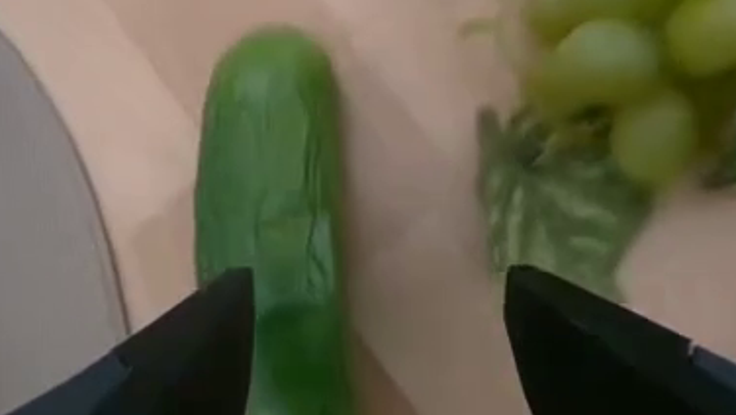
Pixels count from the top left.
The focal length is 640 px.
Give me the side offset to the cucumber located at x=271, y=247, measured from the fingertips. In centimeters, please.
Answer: left: 2.4 centimeters
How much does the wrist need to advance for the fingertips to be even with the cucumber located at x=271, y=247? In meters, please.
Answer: 0.030 meters
